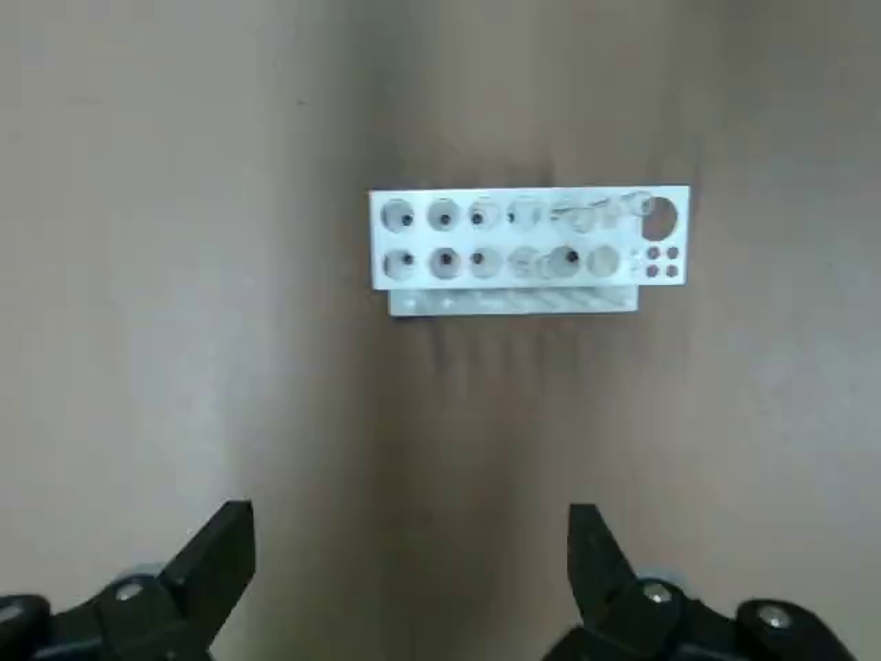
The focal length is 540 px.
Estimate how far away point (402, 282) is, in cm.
38.1
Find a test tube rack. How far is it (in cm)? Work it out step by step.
Pixel: (530, 238)
Edges: (371, 254), (688, 247)
Apparent size = sqrt((688 - 371)^2 + (254 - 247)^2) = 317 px
True size: about 22.4 cm
Distance = focal length * true size / apparent size = 540 * 22.4 / 317 = 38.2 cm
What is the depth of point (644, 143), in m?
0.455
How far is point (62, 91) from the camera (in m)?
0.449
